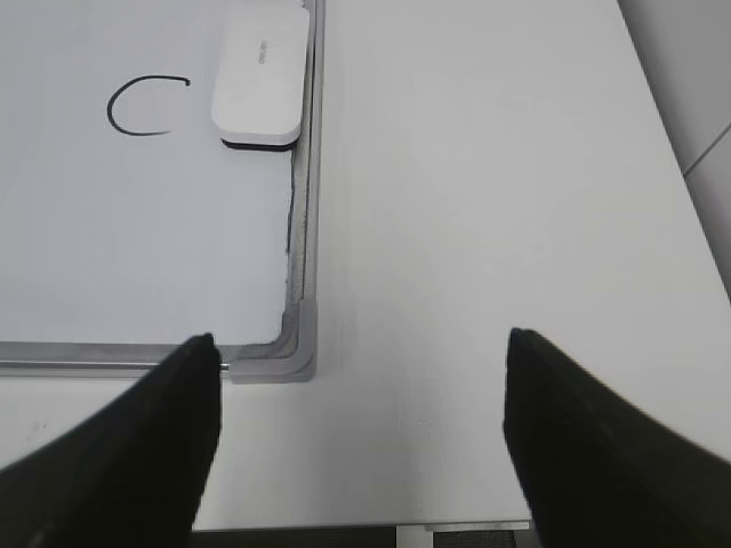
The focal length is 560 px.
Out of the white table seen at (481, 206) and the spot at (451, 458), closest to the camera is the spot at (451, 458).
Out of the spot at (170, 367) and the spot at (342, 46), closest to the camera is the spot at (170, 367).
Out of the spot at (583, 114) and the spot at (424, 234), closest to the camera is the spot at (424, 234).
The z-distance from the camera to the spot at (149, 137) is 41.1 cm.
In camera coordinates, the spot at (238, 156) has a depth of 40.7 cm.
